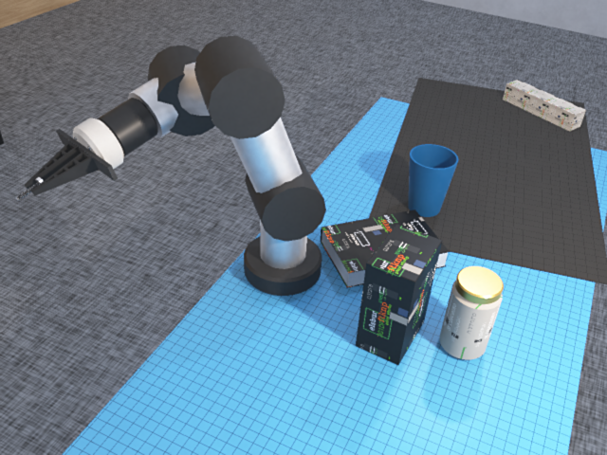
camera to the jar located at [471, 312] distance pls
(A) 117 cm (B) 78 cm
B
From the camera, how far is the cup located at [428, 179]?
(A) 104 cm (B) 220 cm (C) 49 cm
A
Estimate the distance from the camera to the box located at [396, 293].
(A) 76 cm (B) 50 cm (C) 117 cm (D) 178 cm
A
